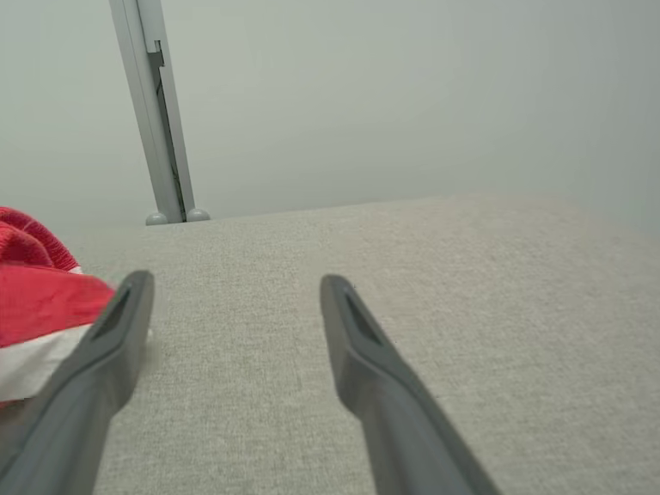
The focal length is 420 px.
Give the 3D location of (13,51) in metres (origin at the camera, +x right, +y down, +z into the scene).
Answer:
(-0.431, -0.275, 0.506)

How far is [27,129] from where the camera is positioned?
557 millimetres

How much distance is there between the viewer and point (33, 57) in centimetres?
51.6

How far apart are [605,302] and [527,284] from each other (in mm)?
42

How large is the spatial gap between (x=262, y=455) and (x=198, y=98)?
0.539 m

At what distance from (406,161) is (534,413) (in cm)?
53.6

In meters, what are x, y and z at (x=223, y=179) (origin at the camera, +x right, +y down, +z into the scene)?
(-0.169, -0.111, 0.660)

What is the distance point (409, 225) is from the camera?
37.5 cm

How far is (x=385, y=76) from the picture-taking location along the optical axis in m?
0.627

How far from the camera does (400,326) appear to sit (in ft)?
0.837

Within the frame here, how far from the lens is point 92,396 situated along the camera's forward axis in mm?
65

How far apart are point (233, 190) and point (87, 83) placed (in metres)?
0.264

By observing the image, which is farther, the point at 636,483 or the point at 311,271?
the point at 311,271

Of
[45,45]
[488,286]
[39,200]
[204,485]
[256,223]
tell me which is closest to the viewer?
[204,485]

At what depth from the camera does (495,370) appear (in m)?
0.229

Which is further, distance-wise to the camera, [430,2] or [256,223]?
[430,2]

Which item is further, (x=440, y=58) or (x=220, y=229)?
(x=440, y=58)

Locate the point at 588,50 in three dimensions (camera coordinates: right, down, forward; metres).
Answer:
(0.355, -0.275, 0.663)

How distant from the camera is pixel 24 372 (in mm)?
168

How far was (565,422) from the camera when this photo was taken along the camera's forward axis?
205 millimetres

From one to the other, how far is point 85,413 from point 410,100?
65.5 centimetres

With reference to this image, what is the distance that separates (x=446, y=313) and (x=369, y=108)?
1.477 ft

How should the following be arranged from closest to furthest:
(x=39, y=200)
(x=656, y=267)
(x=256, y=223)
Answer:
(x=656, y=267) < (x=256, y=223) < (x=39, y=200)
